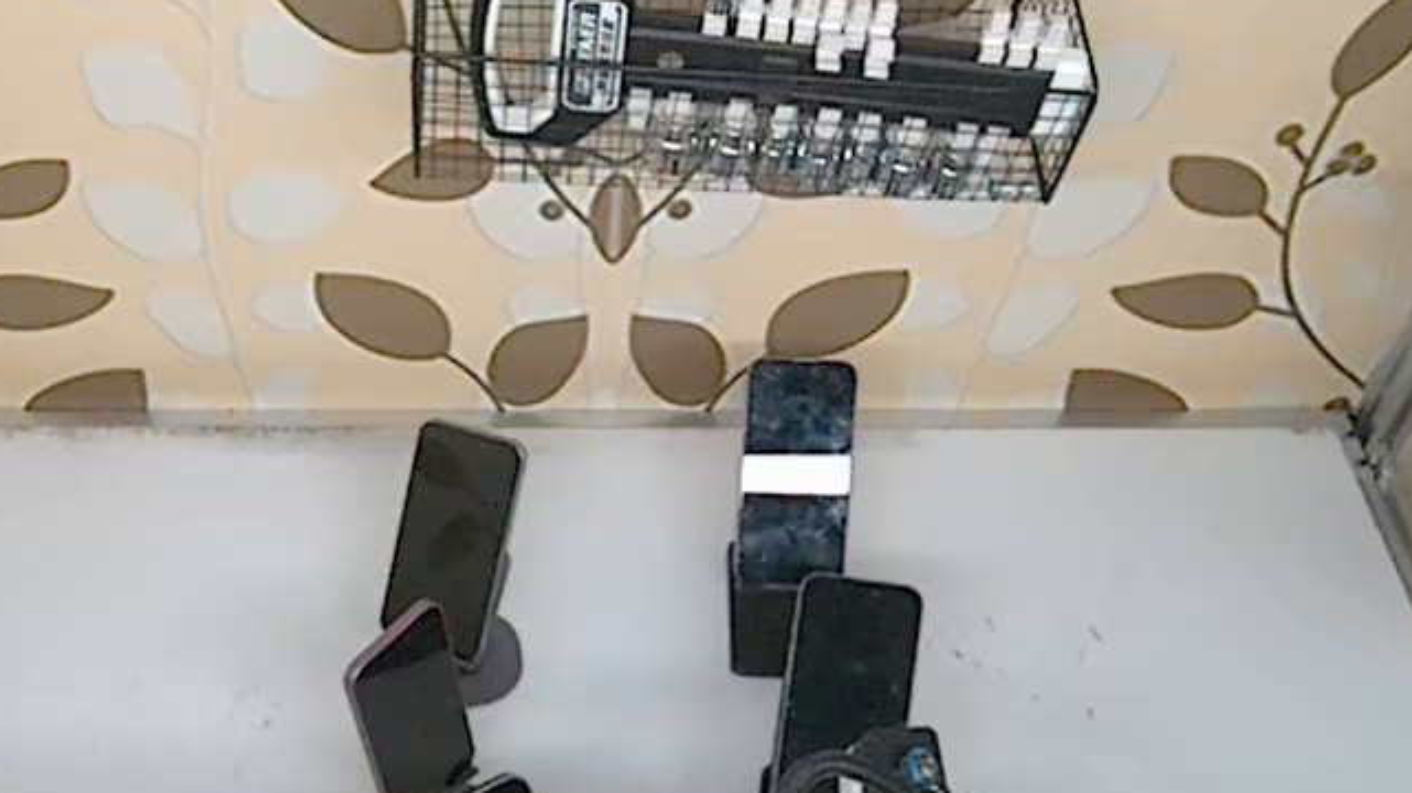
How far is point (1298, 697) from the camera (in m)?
1.076
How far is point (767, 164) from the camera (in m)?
0.907
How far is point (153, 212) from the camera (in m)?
1.121
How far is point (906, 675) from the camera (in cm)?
91.8
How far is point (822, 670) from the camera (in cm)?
92.4
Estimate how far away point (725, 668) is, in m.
1.095
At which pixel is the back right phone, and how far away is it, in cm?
(800, 419), 103.3 cm
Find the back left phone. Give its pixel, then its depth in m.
(459, 501), 1.014 m
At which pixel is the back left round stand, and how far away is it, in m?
(492, 672), 1.075 m
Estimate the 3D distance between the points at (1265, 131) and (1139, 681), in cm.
37.2
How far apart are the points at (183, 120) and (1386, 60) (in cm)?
77.6
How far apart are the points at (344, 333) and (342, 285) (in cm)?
4.2
